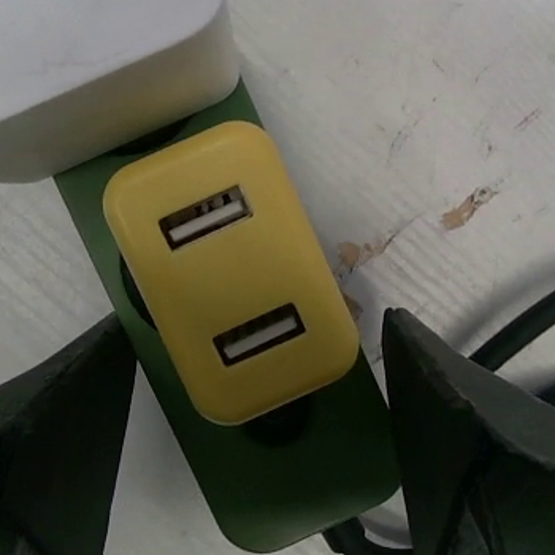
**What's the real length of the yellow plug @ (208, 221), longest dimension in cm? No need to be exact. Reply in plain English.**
Tip to tip, the yellow plug @ (208, 221) measures about 5 cm.

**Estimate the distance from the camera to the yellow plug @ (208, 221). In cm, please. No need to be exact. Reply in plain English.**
Judging by eye, the yellow plug @ (208, 221) is 10 cm from the camera.

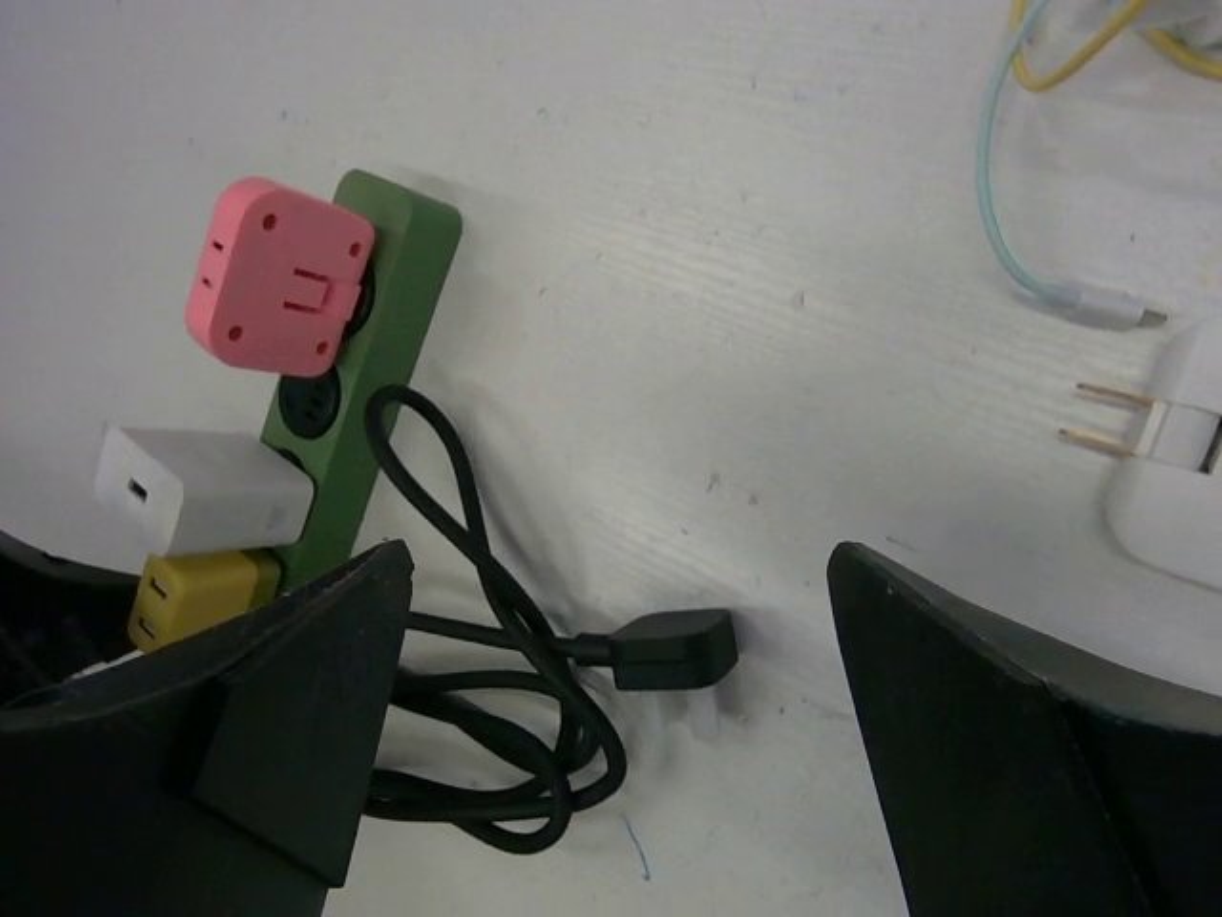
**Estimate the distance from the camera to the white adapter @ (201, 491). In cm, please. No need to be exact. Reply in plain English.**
Judging by eye, the white adapter @ (201, 491) is 26 cm from the camera.

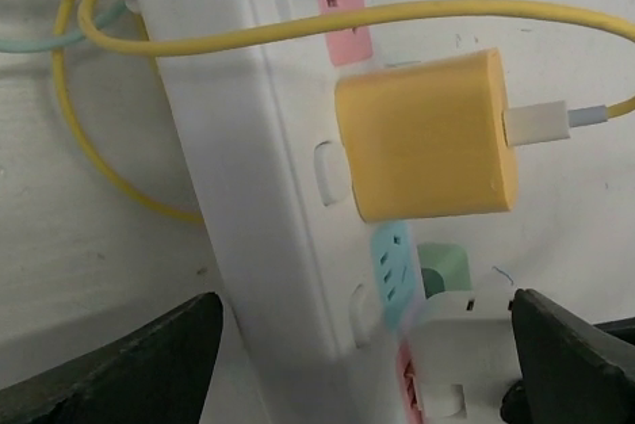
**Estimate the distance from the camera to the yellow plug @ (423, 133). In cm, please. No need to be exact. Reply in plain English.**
Judging by eye, the yellow plug @ (423, 133) is 13 cm from the camera.

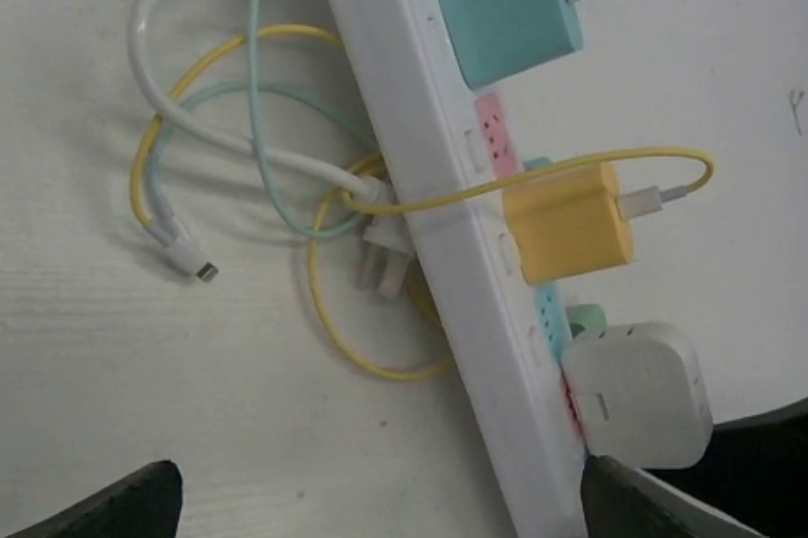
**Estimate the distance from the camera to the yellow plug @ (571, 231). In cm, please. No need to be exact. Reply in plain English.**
Judging by eye, the yellow plug @ (571, 231) is 27 cm from the camera.

